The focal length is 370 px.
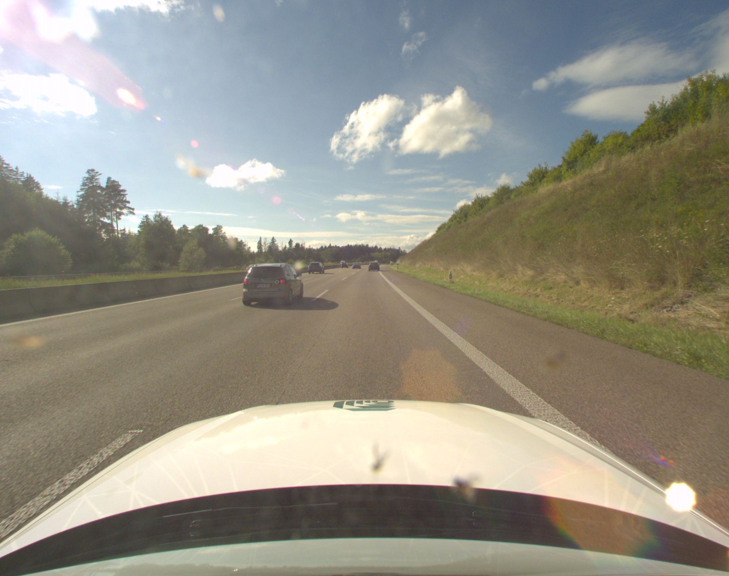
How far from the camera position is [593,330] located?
26.2 ft

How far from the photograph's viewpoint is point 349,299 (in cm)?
1532

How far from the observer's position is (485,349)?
259 inches

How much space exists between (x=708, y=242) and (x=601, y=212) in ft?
37.5

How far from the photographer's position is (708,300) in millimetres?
8991

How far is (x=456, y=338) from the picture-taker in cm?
746

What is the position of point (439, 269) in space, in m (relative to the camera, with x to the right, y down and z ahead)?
(8.64, -2.20, 43.22)

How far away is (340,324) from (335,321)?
1.81 ft

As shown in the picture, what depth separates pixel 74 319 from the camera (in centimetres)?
1064

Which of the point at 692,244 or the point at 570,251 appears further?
the point at 570,251

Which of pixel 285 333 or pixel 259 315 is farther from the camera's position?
pixel 259 315

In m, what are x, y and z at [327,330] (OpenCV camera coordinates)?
(-0.86, 0.94, 8.53)

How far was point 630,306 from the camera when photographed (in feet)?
35.3

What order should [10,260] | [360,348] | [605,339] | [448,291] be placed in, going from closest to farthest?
[360,348] < [605,339] < [448,291] < [10,260]

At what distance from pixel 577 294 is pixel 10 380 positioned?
1545 centimetres

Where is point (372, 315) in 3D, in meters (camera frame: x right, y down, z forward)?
(0.22, 0.76, 10.94)

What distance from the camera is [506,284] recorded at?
66.8 feet

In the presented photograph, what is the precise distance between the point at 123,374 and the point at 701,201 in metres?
18.8

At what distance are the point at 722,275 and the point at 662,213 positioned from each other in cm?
623

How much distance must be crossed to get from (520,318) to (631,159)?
23.4 m

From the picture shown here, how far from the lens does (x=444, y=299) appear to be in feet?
49.9

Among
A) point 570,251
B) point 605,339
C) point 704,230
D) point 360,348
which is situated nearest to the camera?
point 360,348

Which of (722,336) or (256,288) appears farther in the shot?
(256,288)
